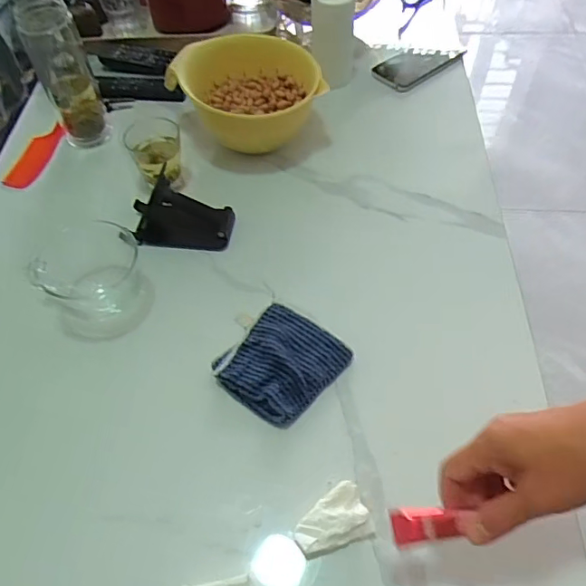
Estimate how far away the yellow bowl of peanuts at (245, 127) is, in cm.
71.6
